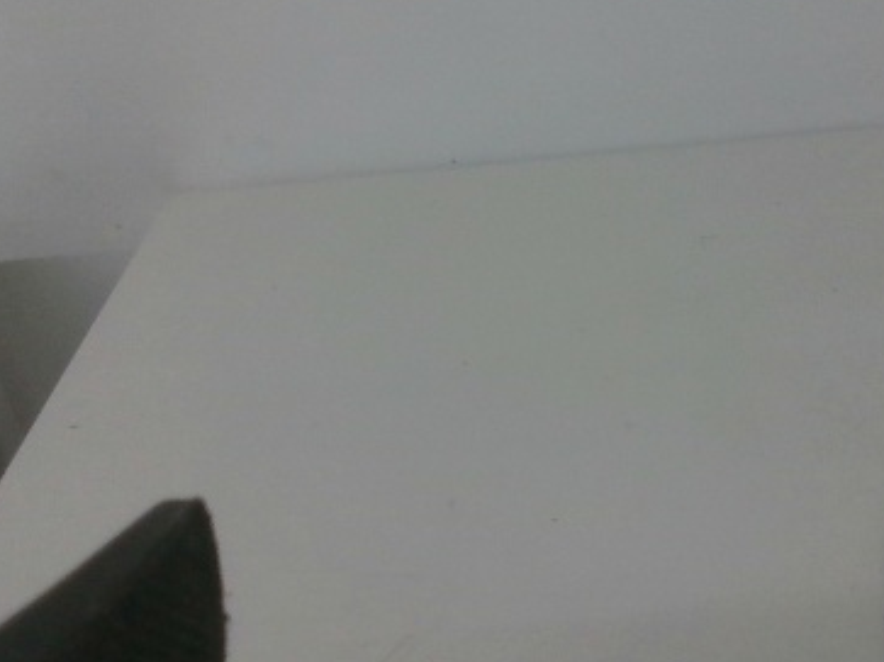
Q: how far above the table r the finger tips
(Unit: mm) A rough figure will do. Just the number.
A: 161
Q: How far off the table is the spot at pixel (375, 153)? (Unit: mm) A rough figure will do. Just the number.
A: 18
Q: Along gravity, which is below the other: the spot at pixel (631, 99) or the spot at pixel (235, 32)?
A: spot at pixel (631, 99)
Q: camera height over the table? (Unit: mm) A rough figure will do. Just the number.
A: 245
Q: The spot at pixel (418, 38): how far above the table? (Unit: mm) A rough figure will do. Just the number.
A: 82
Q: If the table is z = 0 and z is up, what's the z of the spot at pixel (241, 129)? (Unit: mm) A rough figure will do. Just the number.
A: 40
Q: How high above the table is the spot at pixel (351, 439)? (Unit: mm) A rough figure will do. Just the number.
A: 0
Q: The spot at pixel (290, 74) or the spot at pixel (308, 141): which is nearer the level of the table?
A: spot at pixel (308, 141)
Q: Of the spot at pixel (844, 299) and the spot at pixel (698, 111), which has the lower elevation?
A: spot at pixel (844, 299)
